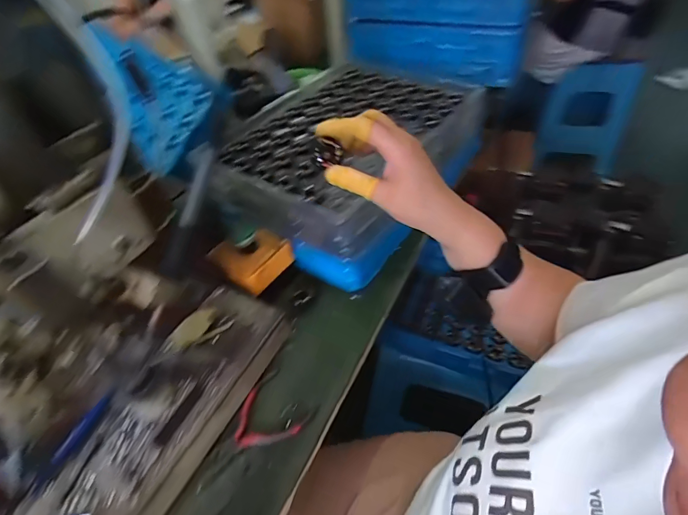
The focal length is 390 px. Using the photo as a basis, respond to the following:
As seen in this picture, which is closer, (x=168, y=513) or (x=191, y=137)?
(x=168, y=513)

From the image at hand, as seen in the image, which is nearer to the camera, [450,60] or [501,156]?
[450,60]

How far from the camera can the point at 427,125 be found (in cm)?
54.7

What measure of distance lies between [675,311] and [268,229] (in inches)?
15.65

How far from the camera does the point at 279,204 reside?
0.47m

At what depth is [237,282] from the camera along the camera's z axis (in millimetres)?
474

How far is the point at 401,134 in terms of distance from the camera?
0.35 m

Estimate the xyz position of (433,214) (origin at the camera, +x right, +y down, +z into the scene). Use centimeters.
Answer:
(7.9, -3.8, 34.6)

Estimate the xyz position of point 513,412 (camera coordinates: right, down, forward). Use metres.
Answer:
(0.126, 0.115, 0.290)

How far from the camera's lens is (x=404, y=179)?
33.6cm

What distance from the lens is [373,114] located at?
13.68 inches

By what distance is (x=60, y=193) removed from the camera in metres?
0.24

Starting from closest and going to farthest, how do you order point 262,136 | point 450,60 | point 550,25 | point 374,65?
point 262,136
point 450,60
point 374,65
point 550,25

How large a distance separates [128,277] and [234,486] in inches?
8.41

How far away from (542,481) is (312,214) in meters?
0.32

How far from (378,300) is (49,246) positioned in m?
0.36

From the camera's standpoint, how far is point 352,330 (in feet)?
1.62

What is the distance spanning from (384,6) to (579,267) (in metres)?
0.72

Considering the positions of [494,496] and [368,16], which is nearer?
[494,496]

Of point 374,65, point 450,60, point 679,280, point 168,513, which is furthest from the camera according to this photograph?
point 374,65

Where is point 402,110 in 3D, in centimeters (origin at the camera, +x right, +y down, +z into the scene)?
(8.7, -22.0, 58.3)

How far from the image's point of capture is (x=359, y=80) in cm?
66.5

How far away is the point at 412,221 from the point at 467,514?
226mm
